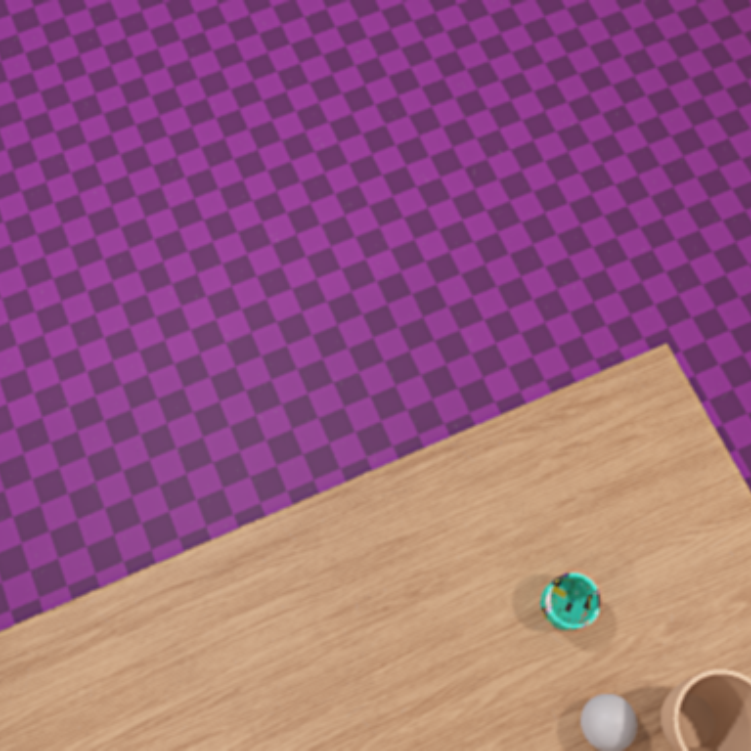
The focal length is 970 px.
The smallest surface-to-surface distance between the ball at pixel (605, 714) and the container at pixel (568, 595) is 2.7 in.
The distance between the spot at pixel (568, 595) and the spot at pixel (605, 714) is 5.3 in.
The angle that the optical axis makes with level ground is 72 deg.
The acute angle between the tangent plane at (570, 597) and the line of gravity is 90 deg.
